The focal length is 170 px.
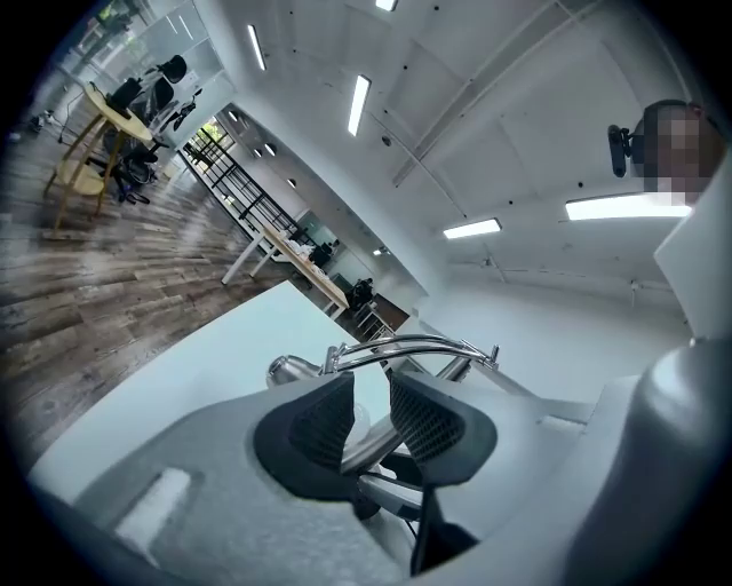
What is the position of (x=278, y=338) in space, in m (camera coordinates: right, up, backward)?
(-0.214, -0.121, -0.376)

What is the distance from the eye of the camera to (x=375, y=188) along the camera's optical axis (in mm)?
3780

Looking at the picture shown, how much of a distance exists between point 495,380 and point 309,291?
4168mm

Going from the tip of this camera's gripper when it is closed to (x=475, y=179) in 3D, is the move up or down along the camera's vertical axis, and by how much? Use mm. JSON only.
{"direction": "up", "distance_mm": 1765}

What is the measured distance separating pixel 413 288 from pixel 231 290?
4.762 metres

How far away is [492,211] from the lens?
7.706 ft

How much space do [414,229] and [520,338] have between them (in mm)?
3236

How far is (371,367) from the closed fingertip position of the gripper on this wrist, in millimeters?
676

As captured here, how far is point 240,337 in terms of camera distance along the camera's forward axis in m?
0.270

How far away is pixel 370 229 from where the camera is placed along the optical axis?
12.840 feet

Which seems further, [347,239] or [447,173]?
[347,239]

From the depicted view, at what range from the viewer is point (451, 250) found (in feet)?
13.503

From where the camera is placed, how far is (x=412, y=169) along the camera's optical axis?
302.8cm

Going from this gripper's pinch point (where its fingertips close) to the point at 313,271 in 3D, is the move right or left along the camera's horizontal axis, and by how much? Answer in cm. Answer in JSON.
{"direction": "left", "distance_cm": 57.8}

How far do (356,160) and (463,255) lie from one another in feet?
11.393

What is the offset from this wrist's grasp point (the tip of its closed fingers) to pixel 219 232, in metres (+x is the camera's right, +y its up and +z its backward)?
(-2.357, 0.920, -2.034)

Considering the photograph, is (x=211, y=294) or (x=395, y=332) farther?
(x=395, y=332)

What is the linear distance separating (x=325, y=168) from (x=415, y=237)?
2.742 m

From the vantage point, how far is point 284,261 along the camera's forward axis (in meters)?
4.279

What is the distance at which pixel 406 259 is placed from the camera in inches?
163.58

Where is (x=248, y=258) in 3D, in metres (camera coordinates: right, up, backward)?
(-2.014, 0.503, -2.547)

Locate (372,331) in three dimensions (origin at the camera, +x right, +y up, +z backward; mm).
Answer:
(127, -1316, -5094)

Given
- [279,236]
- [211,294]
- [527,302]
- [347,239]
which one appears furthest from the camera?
[347,239]

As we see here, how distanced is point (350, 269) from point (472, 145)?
4409 mm

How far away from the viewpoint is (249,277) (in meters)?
2.089

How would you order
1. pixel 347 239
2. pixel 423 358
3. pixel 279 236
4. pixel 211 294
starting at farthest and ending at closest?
pixel 347 239 → pixel 423 358 → pixel 279 236 → pixel 211 294

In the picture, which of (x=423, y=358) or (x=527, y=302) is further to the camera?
(x=423, y=358)
